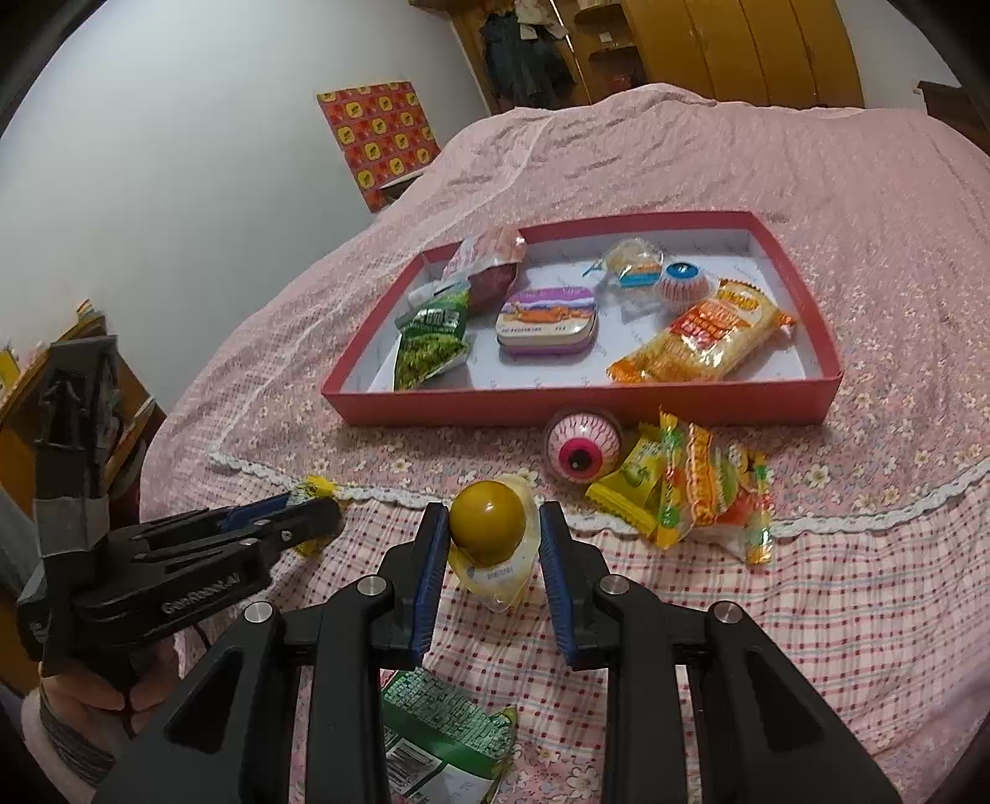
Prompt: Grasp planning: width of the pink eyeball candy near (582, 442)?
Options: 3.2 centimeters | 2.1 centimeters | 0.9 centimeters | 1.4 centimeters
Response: 3.2 centimeters

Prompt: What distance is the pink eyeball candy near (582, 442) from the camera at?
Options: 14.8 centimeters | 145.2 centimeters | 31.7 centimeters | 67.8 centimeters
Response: 14.8 centimeters

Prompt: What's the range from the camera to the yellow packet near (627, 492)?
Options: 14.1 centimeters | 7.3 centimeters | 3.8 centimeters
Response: 14.1 centimeters

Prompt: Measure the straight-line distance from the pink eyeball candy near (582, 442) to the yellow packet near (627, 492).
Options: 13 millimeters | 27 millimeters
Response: 27 millimeters

